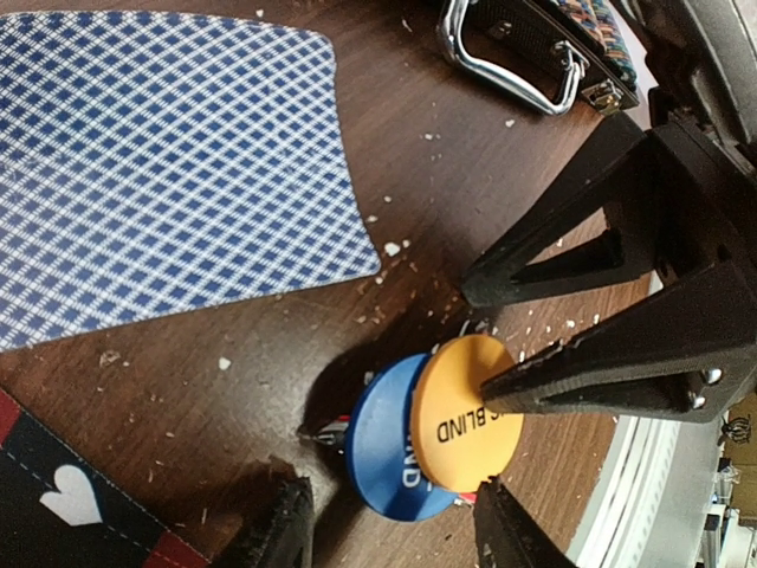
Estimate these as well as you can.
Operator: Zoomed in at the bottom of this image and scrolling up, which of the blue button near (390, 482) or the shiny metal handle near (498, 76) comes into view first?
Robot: The blue button.
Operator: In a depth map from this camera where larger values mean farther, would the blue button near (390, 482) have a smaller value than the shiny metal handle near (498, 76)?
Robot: Yes.
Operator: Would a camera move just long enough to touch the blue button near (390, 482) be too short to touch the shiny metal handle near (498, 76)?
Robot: Yes.
